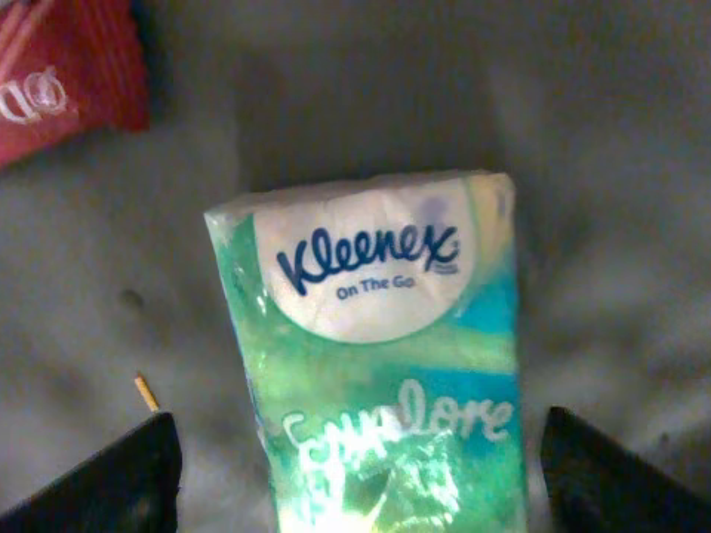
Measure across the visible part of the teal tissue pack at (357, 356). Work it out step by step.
Physical size ≈ 4.6 cm
Edges: (245, 362), (514, 350)
Size in pixels = √((514 − 245)² + (362 − 350)²) = 269 px
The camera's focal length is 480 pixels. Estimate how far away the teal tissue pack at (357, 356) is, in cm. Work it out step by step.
Depth = focal length × physical size ÷ size in pixels = 480 × 4.6 ÷ 269 = 8.2 cm
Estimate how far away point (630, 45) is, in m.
0.098
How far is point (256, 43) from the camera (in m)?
0.095
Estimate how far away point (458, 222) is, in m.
0.076
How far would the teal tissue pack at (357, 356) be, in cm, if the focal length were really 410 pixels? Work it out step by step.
Depth = focal length × physical size ÷ size in pixels = 410 × 4.6 ÷ 269 = 7.0 cm
